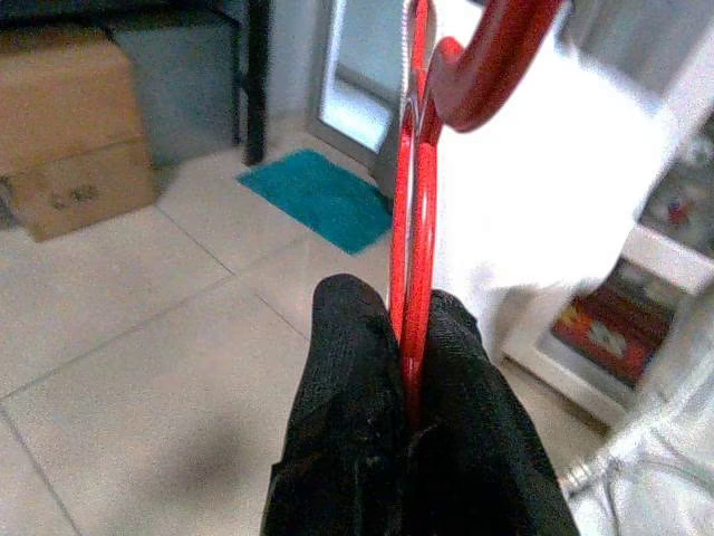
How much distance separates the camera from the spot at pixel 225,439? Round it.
Depth: 34 inches.
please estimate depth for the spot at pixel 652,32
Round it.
The camera is 37 inches from the spot at pixel 652,32.
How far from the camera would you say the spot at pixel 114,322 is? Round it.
Estimated at 39 inches.
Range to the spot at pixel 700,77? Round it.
Maybe 26 inches.
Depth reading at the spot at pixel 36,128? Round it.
About 38 inches from the camera.
